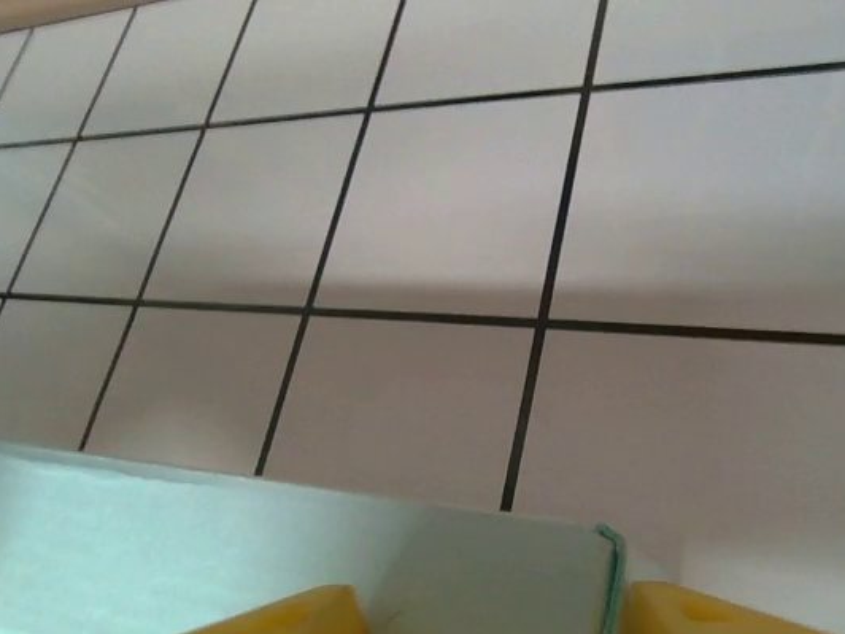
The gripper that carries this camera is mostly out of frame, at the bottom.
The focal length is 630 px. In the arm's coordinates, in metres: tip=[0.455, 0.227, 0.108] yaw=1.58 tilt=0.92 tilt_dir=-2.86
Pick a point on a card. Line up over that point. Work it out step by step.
Card: at (461, 620)
Going straight down, the gripper lands at: (501, 621)
Error right in the image: about -0.006 m
Error up in the image: about 0.001 m
Image right, in the arm's axes = (cos(yaw), sin(yaw)) = (cos(1.58), sin(1.58)) = (-0.009, 1.000)
Image up, in the arm's axes = (-sin(yaw), cos(yaw)) = (-1.000, -0.009)
Move = error right * image right + error up * image up = -0.006 * (-0.009, 1.000) + 0.001 * (-1.000, -0.009) = (-0.001, -0.006) m
Target = tip + move = (0.455, 0.227) + (-0.001, -0.006) = (0.454, 0.221) m
Length of the move = sqrt((-0.001)^2 + (-0.006)^2) = 0.006 m
Lined up before moving (within 0.02 m)? 0.006 < 0.02, so yes
